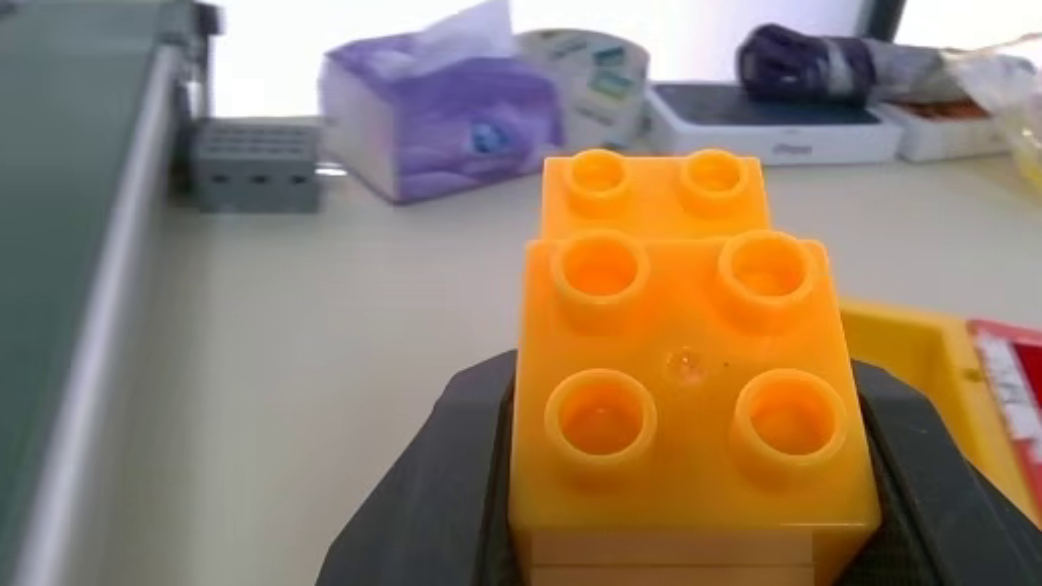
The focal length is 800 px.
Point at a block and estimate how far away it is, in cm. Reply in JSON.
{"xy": [700, 194], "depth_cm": 9.6}
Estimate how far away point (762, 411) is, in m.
0.073
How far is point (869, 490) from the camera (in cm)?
7.0
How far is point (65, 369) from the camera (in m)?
0.210
